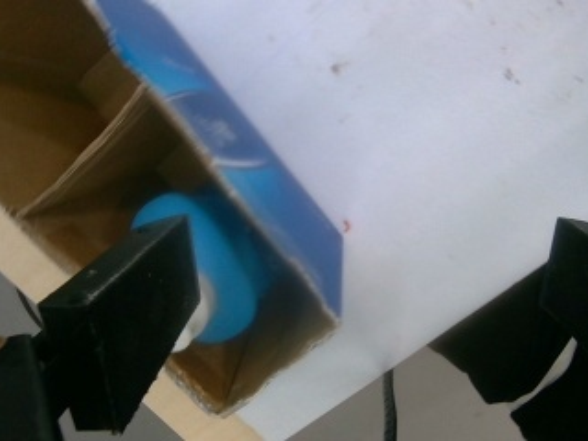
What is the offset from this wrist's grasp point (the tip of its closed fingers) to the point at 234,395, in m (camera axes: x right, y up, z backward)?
(-0.055, -0.097, -0.128)

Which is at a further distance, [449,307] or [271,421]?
[271,421]

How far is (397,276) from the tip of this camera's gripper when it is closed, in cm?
27.4

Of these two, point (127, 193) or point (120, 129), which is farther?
point (127, 193)

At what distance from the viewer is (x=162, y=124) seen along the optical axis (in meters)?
0.26

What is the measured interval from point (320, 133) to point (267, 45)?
84 millimetres

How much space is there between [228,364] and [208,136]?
0.14m

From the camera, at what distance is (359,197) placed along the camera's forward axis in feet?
1.17

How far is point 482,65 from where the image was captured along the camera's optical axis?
12.48 inches

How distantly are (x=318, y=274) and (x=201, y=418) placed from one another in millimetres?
314

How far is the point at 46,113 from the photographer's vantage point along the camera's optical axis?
296 mm

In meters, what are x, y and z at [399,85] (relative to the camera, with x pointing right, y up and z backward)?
(0.089, 0.113, -0.328)

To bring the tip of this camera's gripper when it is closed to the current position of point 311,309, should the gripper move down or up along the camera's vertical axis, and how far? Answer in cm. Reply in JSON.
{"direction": "down", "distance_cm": 4.5}

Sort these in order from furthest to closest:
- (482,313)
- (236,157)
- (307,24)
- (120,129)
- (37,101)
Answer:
(482,313), (307,24), (37,101), (236,157), (120,129)

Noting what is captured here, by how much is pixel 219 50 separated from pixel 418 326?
0.31 metres

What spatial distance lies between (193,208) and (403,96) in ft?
0.69

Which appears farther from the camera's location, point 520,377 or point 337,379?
point 520,377

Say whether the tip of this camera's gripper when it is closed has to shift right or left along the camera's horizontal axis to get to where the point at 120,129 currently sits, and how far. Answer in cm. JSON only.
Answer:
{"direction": "left", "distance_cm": 10.6}

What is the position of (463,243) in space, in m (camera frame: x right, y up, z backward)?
(0.157, -0.021, -0.356)

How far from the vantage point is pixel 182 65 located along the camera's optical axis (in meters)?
0.27

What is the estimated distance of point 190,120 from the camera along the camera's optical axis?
0.671ft

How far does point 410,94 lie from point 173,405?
409 millimetres

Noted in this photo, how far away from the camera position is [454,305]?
0.37m

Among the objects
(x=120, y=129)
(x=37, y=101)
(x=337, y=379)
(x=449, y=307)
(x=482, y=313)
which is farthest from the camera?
(x=482, y=313)

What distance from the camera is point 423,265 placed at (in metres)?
0.36

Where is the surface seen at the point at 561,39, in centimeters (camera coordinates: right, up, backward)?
(21.8, 14.8, -30.5)

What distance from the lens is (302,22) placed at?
32.4 cm
